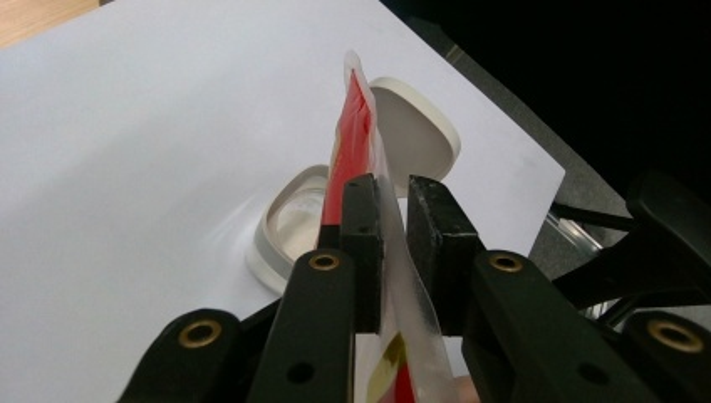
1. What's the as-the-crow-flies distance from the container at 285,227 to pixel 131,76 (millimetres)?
About 198 mm.
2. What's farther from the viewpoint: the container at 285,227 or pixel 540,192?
Pixel 540,192.
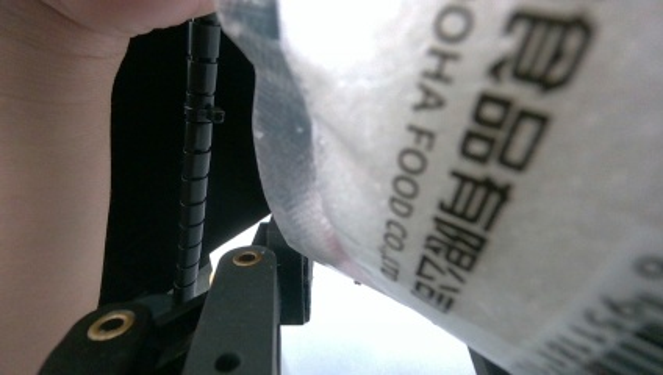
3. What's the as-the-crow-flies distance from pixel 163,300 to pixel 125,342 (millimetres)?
About 217 mm.
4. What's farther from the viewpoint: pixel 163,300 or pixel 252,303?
Pixel 163,300.
